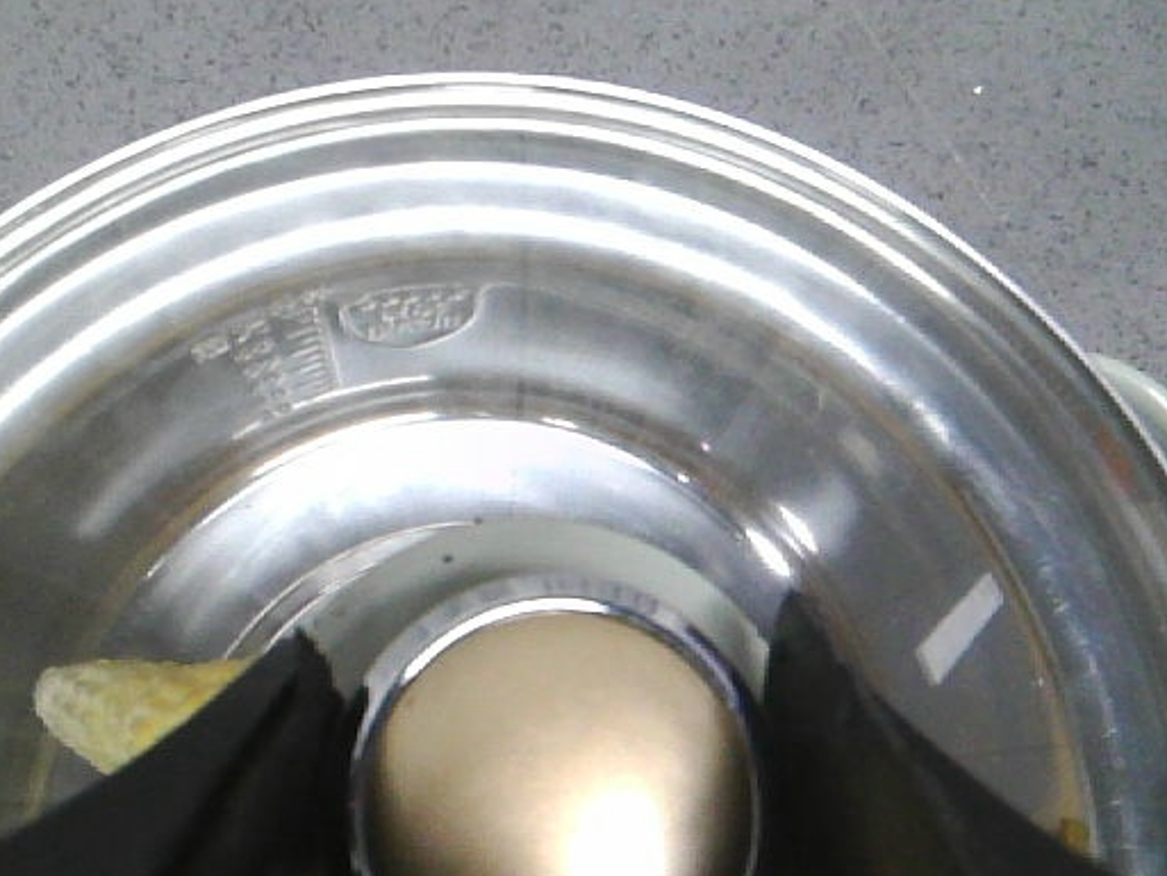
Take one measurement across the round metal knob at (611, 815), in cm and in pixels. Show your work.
Actual size ≈ 3.8 cm
Opposite edges: (356, 815), (758, 815)
Size in pixels = 758 - 356 = 402 px
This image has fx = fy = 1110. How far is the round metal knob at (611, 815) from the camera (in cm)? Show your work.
Depth = focal length * actual size / size in pixels = 1110 * 3.8 / 402 = 10.5 cm
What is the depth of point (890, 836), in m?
0.09
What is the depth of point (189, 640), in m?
0.25
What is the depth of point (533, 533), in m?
0.13
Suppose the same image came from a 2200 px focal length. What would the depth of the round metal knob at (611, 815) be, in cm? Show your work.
Depth = focal length * actual size / size in pixels = 2200 * 3.8 / 402 = 20.8 cm
